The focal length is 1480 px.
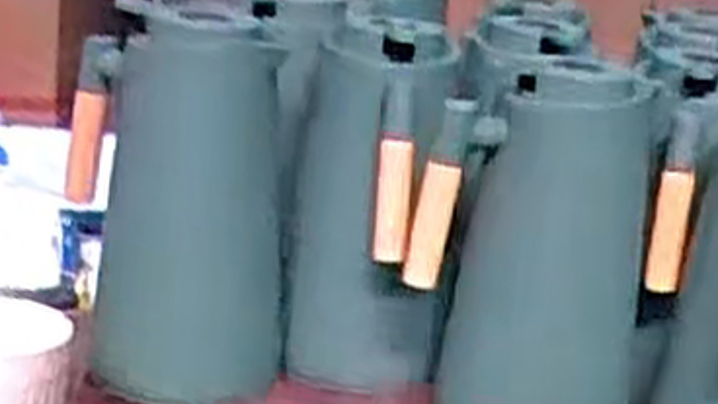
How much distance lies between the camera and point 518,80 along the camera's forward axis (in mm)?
993

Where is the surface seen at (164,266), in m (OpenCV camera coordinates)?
(-0.153, 0.051, 1.174)

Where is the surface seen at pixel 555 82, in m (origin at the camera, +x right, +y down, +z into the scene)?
(0.130, -0.079, 0.987)

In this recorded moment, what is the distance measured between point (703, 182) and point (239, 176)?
12.94 inches

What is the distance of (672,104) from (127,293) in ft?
1.567

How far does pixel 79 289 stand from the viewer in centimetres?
116.1

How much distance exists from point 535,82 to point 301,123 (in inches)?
6.72

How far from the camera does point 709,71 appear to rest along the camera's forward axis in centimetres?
102.3

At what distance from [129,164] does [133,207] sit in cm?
4.4

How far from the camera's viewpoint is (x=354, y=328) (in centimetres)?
117.6

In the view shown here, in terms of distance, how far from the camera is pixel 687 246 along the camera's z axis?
101.2cm

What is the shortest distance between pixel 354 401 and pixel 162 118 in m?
0.245

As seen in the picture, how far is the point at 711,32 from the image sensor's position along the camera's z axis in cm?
111.6

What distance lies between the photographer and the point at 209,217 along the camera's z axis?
111.9 cm

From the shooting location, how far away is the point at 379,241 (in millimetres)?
1004

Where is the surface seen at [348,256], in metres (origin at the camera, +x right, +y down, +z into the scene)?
(-0.008, 0.042, 1.134)

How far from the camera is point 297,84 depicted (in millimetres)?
1026
